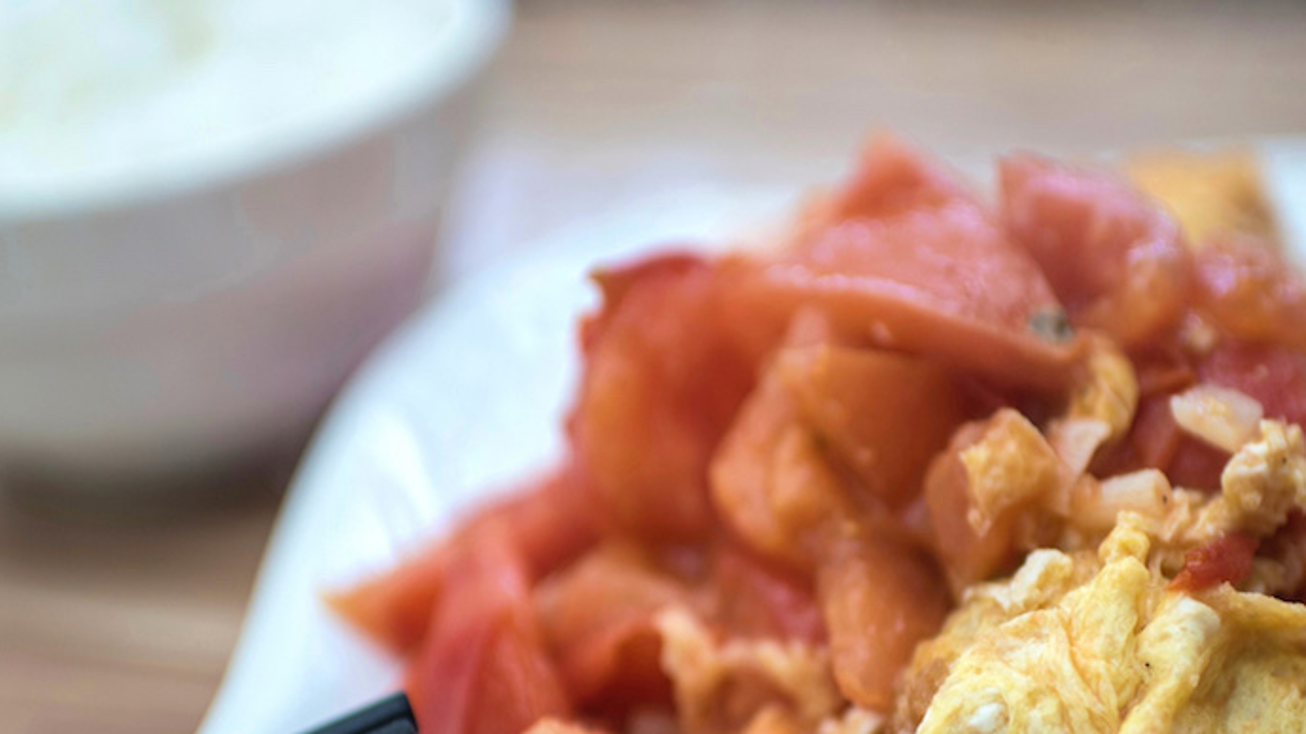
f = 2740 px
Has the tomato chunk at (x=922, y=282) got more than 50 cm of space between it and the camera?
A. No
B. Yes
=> A. No
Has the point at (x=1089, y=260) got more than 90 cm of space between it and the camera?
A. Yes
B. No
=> B. No
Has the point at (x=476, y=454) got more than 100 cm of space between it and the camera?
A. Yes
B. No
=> B. No
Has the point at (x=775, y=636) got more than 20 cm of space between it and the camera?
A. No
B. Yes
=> B. Yes
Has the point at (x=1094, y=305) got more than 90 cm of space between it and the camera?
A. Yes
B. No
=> B. No
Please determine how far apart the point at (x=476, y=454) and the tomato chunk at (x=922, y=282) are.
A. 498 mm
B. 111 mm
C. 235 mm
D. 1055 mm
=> B. 111 mm
